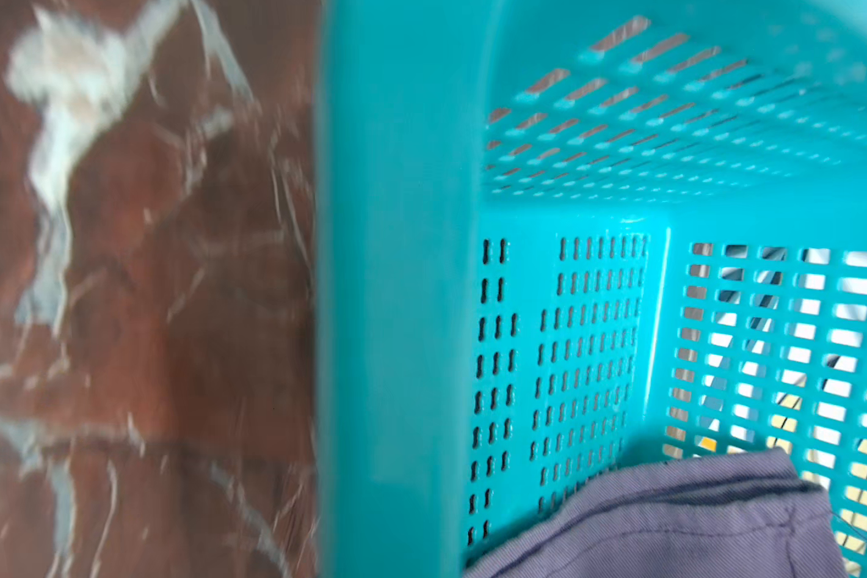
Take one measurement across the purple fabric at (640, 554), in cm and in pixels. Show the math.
Physical size ≈ 14.7 cm
Opposite edges: (488, 554), (840, 554)
Size in pixels = 840 - 488 = 352 px
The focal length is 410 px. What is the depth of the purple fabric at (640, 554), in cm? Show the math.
Distance = focal length * physical size / size in pixels = 410 * 14.7 / 352 = 17.1 cm
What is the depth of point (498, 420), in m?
0.17
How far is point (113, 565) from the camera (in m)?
0.11
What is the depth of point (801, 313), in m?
0.18
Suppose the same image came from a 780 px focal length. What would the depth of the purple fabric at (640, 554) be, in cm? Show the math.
Distance = focal length * physical size / size in pixels = 780 * 14.7 / 352 = 32.6 cm
